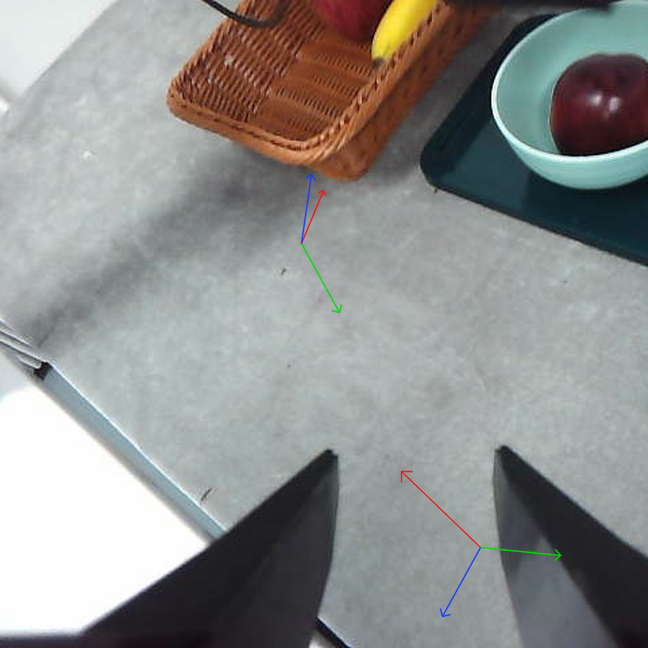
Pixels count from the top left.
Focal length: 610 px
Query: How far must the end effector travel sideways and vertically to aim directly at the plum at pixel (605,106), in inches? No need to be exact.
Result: right 4 inches, then up 2 inches
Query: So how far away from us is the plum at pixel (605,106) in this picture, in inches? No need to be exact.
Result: 13 inches
